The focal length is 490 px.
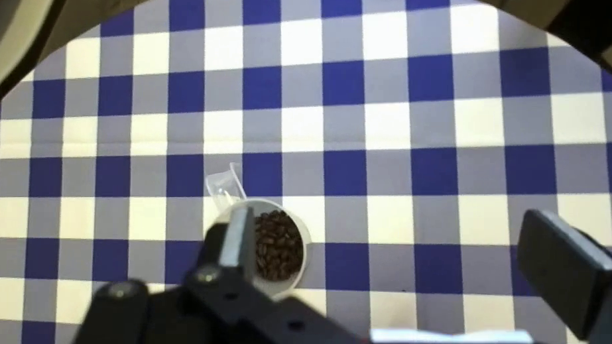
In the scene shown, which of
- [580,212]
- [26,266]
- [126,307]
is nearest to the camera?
[126,307]

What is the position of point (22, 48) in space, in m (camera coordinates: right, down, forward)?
(-0.537, -0.235, 0.907)

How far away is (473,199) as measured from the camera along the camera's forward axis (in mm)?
438

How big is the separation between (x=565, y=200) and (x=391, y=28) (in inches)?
8.59

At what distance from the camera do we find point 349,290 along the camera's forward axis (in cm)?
44.9

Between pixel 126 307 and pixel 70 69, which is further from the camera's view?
pixel 70 69

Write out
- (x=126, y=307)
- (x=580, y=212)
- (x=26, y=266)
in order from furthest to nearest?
(x=26, y=266)
(x=580, y=212)
(x=126, y=307)

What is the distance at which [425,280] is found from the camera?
17.25 inches

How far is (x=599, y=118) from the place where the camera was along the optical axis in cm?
42.6

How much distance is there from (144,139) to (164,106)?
0.132ft

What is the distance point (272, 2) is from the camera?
48.7cm

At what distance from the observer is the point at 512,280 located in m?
0.42

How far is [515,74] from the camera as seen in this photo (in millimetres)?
442

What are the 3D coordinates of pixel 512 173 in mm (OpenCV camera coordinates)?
(182, 1, 434)

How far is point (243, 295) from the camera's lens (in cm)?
10.8

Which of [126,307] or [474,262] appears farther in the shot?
[474,262]

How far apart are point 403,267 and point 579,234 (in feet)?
1.03

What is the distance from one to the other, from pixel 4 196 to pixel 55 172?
67 mm

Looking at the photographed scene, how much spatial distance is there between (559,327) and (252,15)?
40.0 cm

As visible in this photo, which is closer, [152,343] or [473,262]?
[152,343]

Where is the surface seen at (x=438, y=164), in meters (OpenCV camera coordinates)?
(0.120, -0.007, 0.446)

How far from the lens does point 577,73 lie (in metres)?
0.43

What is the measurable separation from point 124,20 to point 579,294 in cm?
50.6
